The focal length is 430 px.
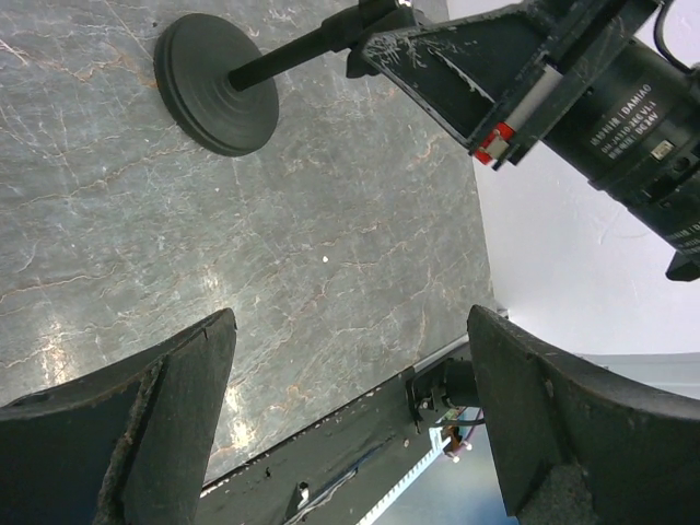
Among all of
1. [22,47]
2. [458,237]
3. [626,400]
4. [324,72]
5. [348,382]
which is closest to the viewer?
[626,400]

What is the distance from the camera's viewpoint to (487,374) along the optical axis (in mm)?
127

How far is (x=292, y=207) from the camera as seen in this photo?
412mm

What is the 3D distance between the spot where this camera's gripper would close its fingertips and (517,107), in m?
0.120

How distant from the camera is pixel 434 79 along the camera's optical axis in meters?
0.220

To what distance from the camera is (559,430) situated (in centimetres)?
8.3

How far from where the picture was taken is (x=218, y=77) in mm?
338

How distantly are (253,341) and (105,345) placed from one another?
116 mm

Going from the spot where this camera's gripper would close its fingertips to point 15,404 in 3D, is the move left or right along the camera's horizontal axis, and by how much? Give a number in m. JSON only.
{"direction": "left", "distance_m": 0.055}

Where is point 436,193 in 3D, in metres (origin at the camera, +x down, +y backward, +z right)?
(-0.110, -0.666, 0.125)

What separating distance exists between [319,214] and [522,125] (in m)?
0.275

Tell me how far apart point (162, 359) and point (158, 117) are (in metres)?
0.270

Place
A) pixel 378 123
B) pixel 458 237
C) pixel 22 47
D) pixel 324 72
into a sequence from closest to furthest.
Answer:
pixel 22 47 < pixel 324 72 < pixel 378 123 < pixel 458 237

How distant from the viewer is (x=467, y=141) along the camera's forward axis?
20.9 centimetres

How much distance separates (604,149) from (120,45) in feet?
1.022

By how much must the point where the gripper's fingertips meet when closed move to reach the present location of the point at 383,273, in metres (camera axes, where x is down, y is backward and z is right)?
(-0.006, -0.373, 0.035)

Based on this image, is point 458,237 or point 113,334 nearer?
point 113,334

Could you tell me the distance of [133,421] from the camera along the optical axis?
0.266 feet

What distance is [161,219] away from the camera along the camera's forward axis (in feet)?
1.000

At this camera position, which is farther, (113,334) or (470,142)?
(113,334)

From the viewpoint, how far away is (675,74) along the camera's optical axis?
0.581ft

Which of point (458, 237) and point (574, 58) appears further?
point (458, 237)

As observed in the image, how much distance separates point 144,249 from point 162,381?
22.8cm

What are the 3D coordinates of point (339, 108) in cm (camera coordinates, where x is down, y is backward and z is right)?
(-17.8, -49.2, -1.9)

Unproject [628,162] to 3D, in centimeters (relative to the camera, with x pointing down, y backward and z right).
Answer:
(-4.4, -18.4, 11.8)

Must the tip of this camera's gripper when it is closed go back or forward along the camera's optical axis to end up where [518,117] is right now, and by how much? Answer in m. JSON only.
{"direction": "forward", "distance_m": 0.040}

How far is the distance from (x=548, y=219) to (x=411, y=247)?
1.131ft
